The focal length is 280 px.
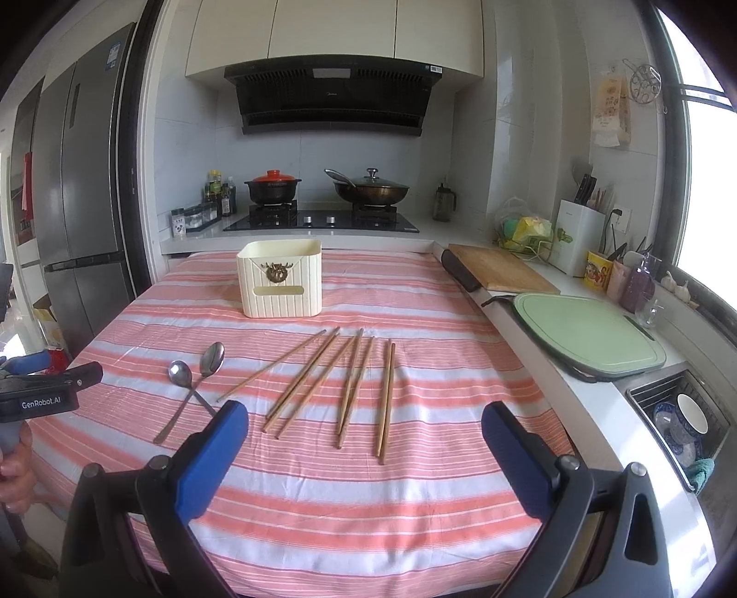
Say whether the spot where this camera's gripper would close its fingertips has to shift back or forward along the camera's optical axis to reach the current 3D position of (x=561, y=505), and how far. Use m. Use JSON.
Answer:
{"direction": "back", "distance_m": 0.082}

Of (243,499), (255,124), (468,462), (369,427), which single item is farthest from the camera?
(255,124)

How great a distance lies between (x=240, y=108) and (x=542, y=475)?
1.51 meters

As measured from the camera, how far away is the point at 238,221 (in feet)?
3.60

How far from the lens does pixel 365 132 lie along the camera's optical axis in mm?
1216

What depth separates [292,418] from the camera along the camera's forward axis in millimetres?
328

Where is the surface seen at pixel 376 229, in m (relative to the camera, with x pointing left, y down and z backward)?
(-0.046, -0.329, -1.012)

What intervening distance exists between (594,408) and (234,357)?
1.763 ft

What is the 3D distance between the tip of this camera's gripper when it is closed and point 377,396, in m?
0.26

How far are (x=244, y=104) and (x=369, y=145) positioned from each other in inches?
26.30

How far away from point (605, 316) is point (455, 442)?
51.0 centimetres

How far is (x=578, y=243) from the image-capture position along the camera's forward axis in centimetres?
70.7

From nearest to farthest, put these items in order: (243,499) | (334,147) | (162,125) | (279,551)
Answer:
(279,551) → (243,499) → (162,125) → (334,147)

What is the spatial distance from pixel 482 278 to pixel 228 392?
543 millimetres

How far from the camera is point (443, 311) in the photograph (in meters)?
0.60

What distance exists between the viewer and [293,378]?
0.40 metres

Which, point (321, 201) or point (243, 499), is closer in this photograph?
point (243, 499)

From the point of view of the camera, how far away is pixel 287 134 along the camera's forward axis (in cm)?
119.0

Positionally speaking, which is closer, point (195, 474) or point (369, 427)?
point (195, 474)

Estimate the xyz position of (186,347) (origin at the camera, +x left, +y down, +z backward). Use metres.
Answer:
(0.317, 0.052, -0.433)

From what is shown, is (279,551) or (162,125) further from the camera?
(162,125)

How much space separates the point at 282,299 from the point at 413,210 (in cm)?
113.7

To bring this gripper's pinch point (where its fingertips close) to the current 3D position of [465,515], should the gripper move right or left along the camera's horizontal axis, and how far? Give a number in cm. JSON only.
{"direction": "right", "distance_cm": 10.0}

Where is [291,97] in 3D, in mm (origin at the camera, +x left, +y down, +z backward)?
(325, -998, -962)

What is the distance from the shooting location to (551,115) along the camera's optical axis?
0.67 metres

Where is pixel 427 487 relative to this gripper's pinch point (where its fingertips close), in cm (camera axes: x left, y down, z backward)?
(-6.5, 14.1, -12.4)

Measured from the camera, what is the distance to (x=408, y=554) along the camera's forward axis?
18.7 centimetres
